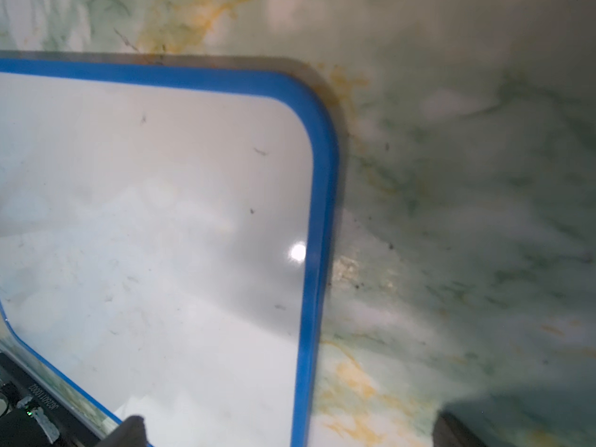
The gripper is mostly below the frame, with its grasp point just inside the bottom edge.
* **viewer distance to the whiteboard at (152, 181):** 12 cm.
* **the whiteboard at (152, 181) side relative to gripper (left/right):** Left.
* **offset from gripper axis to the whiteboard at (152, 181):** 5 cm to the left; 6 cm up.
